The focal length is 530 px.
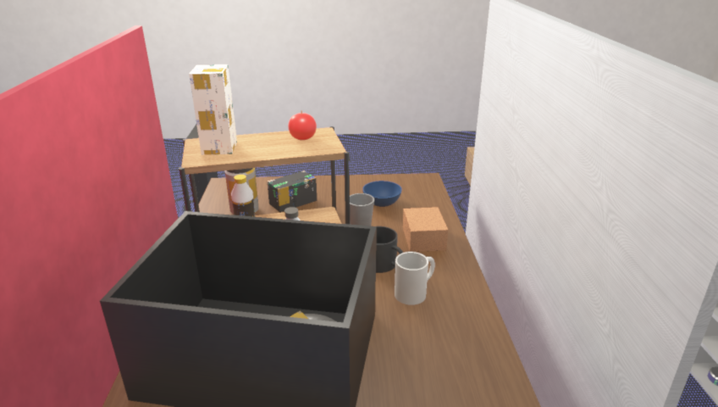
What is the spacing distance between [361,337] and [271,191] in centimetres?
73.2

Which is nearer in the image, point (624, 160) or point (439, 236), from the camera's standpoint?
point (624, 160)

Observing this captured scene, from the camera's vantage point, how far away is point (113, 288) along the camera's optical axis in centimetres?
86.0

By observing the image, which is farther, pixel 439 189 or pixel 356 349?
pixel 439 189

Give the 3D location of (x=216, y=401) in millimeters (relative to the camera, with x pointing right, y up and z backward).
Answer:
(-243, -336, -897)

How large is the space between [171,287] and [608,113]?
865 millimetres

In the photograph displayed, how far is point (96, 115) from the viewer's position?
122.9cm

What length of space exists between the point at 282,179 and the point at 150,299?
0.672 m

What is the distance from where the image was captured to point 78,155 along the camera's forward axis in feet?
3.741

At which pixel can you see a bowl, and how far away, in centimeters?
(383, 192), 162.8 centimeters

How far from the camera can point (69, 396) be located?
3.533 feet

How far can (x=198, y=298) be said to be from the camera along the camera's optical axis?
116.2cm

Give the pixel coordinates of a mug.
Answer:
(411, 280)

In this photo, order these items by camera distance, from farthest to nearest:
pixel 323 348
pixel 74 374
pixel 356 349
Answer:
pixel 74 374 > pixel 356 349 > pixel 323 348

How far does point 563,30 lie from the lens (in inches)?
41.79

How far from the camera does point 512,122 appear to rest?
1380 millimetres

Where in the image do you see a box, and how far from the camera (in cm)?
(424,229), 133.5 cm

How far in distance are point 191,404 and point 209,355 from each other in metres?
0.128

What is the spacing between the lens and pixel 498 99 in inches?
58.97

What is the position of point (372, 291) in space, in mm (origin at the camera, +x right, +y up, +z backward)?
(28, -176, -1058)
